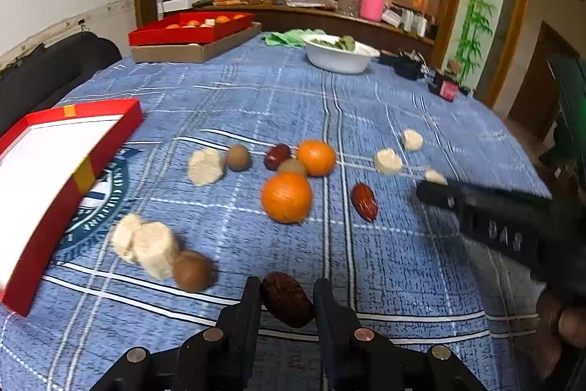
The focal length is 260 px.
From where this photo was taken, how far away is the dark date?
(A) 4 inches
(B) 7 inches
(A) 4 inches
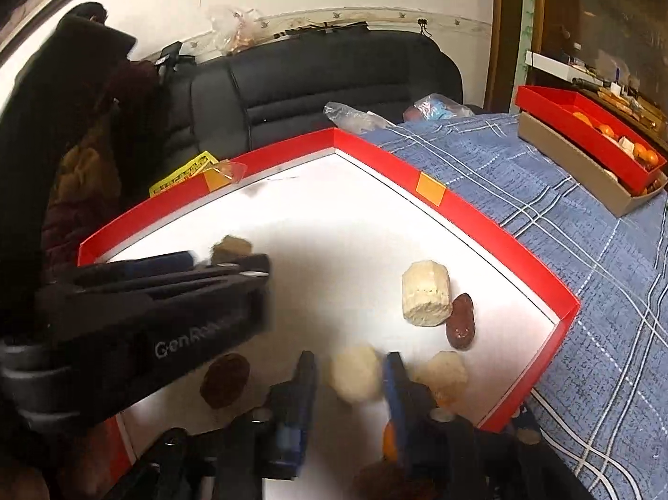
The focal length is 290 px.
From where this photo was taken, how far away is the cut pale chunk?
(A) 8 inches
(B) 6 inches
(B) 6 inches
